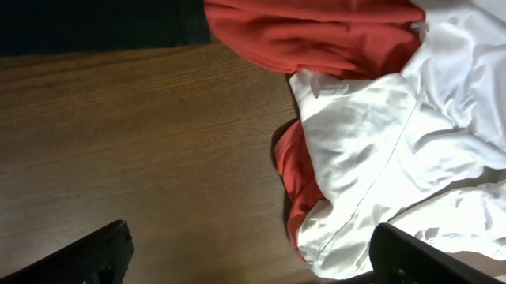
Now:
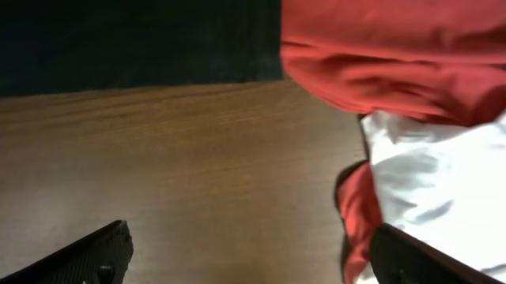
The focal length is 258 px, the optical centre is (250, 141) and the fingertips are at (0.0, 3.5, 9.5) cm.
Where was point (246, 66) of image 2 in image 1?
[174, 30]
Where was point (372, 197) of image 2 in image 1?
[305, 152]
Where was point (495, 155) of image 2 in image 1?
[400, 102]
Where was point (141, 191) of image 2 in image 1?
[79, 165]
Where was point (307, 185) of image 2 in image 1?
[246, 146]
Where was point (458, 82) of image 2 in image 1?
[367, 42]
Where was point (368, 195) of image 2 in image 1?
[301, 150]
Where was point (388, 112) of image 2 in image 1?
[311, 70]
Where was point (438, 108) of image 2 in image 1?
[351, 64]
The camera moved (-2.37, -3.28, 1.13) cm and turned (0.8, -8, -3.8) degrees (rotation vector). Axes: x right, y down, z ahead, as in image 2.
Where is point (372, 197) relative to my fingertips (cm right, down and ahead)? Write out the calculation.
Same point in image 1: (305, 152)
Lens distortion: small
Corrected for the turn = (305, 152) rotated by (-0.8, 8, 3.8) degrees = (343, 161)
Parallax in y = 161 − 197 = -36 px
Pixels from centre = 161 − 141 = 20 px
Depth = (focal length × move down − pixels from centre × move ahead) ÷ parallax = (258 × (-3.28) − 20 × 1.13) ÷ (-36) = (-846.24 − 22.6) ÷ (-36) = -868.84 ÷ (-36) = 24.1 cm
Right of the camera = (x − centre x) × depth ÷ focal length = (372 − 250) × 24.1 ÷ 258 = 11.4 cm
Down from the camera = (y − centre y) × depth ÷ focal length = (197 − 141) × 24.1 ÷ 258 = 5.2 cm
From the fingertips = (right, down, depth) − fingertips = (11.4, 5.2, 24.1) − (0.0, 3.5, 9.5) = (11.4, 1.7, 14.6) cm
Would closing now pinch that exact spot? no
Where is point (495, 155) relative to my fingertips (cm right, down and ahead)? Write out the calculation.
Same point in image 1: (400, 102)
Lens distortion: small
Corrected for the turn = (400, 102) rotated by (-0.8, 8, 3.8) degrees = (455, 114)
Parallax in y = 114 − 155 = -41 px
Pixels from centre = 114 − 141 = -27 px
Depth = (focal length × move down − pixels from centre × move ahead) ÷ parallax = (258 × (-3.28) − (-27) × 1.13) ÷ (-41) = (-846.24 − (-30.51)) ÷ (-41) = -815.73 ÷ (-41) = 19.9 cm
Right of the camera ≈ 19.1 cm
Down from the camera ≈ 1.1 cm
From the fingertips = (right, down, depth) − fingertips = (19.1, 1.1, 19.9) − (0.0, 3.5, 9.5) = (19.1, -2.4, 10.4) cm
Would closing now pinch that exact spot? no
